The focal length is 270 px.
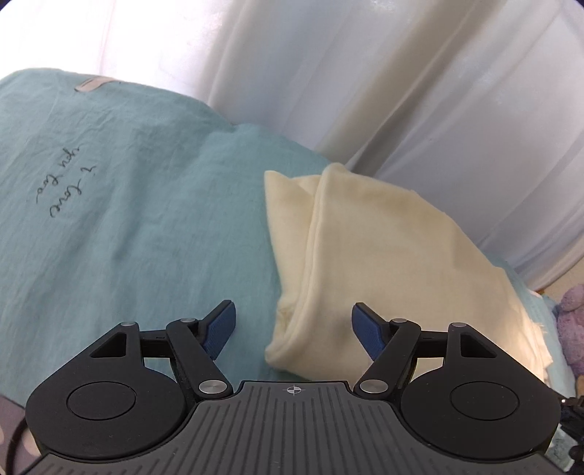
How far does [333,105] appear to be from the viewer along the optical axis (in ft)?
1.112

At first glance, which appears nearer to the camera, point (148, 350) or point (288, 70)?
point (148, 350)

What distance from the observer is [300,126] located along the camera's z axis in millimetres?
375

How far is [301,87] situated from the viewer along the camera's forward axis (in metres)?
0.340

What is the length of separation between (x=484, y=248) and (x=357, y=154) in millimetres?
439

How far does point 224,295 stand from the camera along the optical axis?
6.57 inches

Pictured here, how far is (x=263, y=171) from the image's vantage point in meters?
0.272

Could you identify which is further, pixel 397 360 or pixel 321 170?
pixel 321 170

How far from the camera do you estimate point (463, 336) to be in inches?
3.07

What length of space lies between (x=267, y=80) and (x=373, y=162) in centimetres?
21.2

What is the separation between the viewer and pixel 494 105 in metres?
0.319

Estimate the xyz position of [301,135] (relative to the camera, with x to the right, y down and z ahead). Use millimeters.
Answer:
(13, -154, 381)

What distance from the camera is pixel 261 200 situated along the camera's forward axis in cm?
24.3

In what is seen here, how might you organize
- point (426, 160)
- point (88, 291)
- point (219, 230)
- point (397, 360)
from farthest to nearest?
point (426, 160)
point (219, 230)
point (88, 291)
point (397, 360)

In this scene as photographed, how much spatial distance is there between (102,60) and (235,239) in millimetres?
391

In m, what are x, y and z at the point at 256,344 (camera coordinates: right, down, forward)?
(-0.021, 0.061, 0.154)

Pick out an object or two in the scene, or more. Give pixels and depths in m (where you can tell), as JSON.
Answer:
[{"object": "cream-yellow cloth", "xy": [365, 256]}, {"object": "teal bedsheet", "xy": [128, 219], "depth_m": 0.169}]

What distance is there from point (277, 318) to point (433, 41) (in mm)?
359
